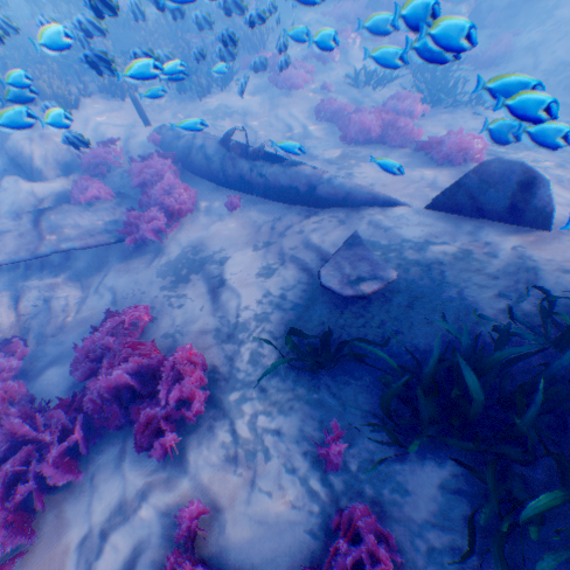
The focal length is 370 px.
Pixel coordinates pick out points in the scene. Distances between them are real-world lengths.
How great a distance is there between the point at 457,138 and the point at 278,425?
25.4 ft

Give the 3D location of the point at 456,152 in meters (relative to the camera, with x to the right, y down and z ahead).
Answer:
(3.86, -2.99, 8.88)

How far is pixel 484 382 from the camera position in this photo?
417 cm

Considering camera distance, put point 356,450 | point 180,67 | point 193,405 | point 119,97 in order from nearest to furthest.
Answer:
point 356,450
point 193,405
point 180,67
point 119,97

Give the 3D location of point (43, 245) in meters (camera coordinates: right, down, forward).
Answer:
(-4.93, -0.79, 7.38)

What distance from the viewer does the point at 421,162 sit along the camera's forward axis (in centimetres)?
935

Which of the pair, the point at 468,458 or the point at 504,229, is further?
the point at 504,229

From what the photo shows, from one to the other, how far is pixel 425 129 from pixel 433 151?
122 inches

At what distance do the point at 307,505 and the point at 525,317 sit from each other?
327cm

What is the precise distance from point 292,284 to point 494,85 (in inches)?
138

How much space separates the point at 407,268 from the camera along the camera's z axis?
221 inches

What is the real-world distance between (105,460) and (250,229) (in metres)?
4.95

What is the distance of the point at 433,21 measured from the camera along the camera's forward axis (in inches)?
190

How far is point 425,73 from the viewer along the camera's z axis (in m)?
14.0

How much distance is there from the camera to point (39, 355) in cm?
686

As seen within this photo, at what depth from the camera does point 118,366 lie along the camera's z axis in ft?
16.4

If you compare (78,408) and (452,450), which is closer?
(452,450)

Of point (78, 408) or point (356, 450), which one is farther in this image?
point (78, 408)

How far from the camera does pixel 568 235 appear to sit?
5.51 m

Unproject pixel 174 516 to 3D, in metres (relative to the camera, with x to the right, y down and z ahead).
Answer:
(-1.20, 2.50, 3.86)

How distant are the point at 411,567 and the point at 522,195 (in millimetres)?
5002

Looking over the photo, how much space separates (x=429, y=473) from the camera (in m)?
3.73

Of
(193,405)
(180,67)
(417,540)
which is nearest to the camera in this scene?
(417,540)
